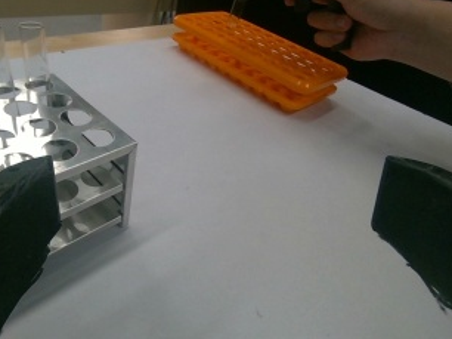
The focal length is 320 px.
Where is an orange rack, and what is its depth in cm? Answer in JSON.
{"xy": [287, 74], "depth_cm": 39.2}
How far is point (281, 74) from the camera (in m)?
0.39
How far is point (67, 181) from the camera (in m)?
0.19
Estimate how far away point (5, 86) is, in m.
0.20
